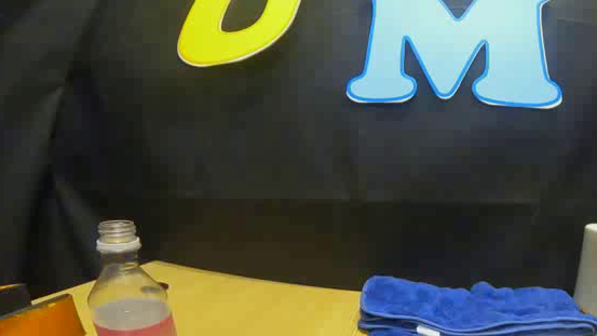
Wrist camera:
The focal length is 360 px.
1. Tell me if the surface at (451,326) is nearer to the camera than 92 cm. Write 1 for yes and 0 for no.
1
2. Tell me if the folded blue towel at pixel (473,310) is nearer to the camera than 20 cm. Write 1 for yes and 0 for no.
0
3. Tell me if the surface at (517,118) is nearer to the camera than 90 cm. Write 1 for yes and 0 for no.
1
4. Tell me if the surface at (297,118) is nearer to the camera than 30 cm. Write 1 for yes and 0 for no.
0
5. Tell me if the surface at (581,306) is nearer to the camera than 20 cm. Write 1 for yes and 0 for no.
0
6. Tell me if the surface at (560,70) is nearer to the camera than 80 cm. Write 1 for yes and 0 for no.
1
